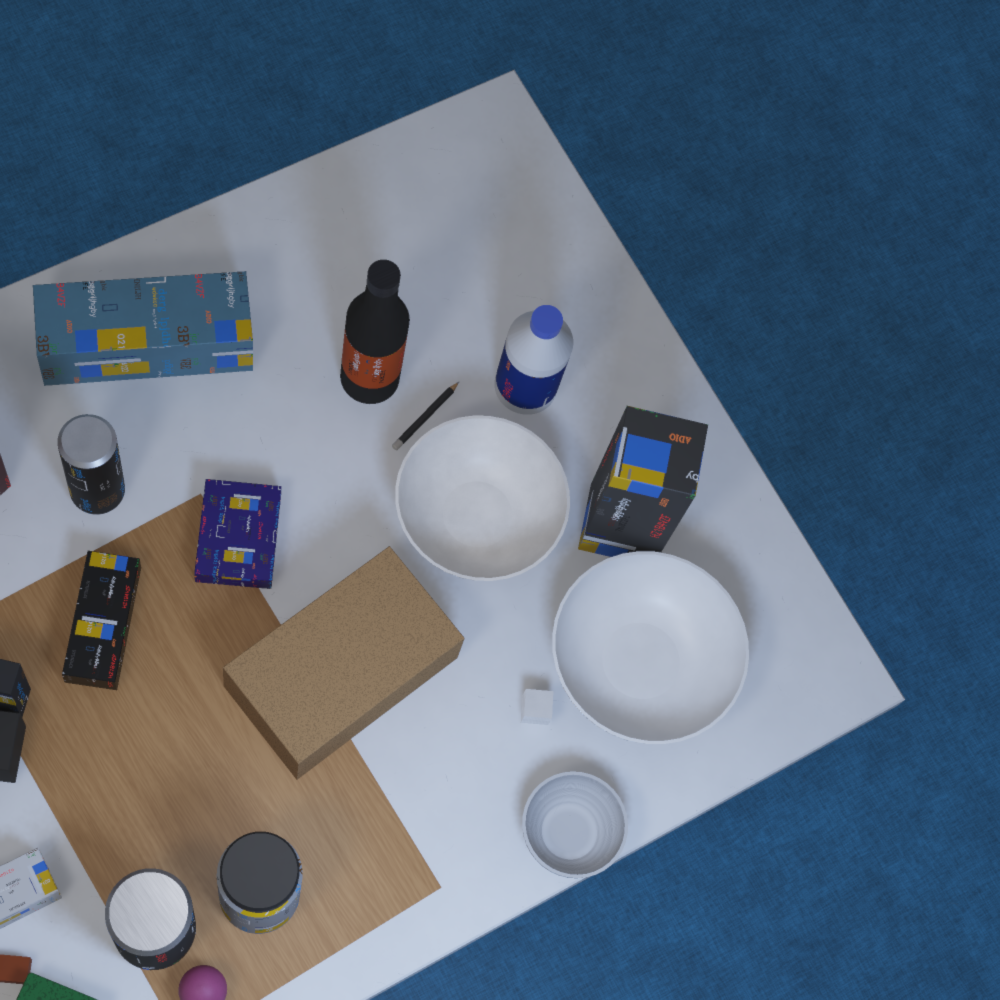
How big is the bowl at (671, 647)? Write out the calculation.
Real size: about 18.6 cm
Edge pixels: (553, 647), (748, 647)
Size in the image = 748 - 553 = 195 px
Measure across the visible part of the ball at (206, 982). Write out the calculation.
Real size: about 3.9 cm
Edge pixels: (180, 982), (225, 982)
Size in the image = 225 - 180 = 45 px
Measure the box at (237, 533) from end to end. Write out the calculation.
Real size: about 10.2 cm
Edge pixels: (232, 585), (243, 482)
Size in the image = sqrt((243 - 232)^2 + (585 - 482)^2) = 104 px
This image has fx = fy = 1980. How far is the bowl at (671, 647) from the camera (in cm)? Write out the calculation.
Depth = focal length * real size / size in the image = 1980 * 18.6 / 195 = 188.9 cm
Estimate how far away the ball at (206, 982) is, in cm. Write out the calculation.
Depth = focal length * real size / size in the image = 1980 * 3.9 / 45 = 171.6 cm
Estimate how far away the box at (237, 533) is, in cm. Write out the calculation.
Depth = focal length * real size / size in the image = 1980 * 10.2 / 104 = 194.2 cm
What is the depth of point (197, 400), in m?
1.961
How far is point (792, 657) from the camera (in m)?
1.943
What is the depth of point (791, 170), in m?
3.160
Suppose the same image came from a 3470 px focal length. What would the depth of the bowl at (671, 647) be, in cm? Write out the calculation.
Depth = focal length * real size / size in the image = 3470 * 18.6 / 195 = 331.0 cm
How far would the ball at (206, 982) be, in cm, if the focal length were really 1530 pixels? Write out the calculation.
Depth = focal length * real size / size in the image = 1530 * 3.9 / 45 = 132.6 cm
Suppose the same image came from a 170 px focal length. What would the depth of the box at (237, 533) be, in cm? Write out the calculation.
Depth = focal length * real size / size in the image = 170 * 10.2 / 104 = 16.7 cm
